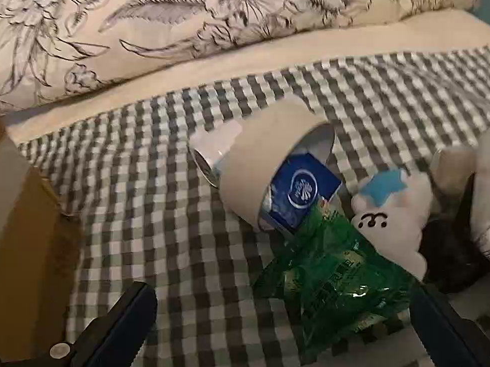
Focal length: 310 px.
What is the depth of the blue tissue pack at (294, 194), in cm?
21.2
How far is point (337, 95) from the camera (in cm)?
29.0
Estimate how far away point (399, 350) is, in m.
0.151
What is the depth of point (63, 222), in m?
0.183
